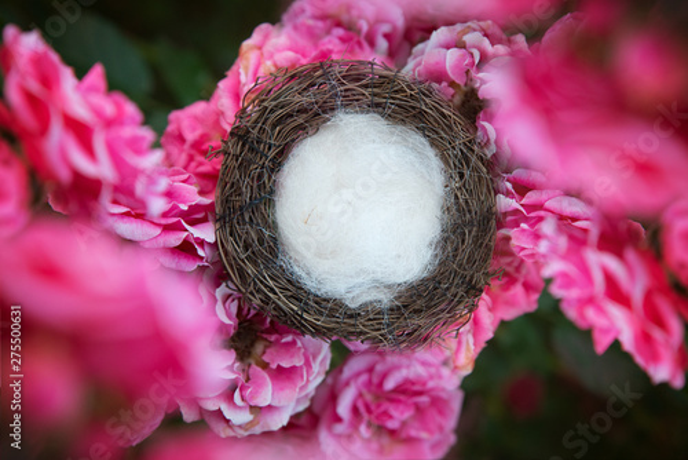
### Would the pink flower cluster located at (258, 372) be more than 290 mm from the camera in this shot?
yes

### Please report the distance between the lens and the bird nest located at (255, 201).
367 mm

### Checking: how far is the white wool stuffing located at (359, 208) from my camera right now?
366 mm

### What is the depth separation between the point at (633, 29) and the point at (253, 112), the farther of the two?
77 mm

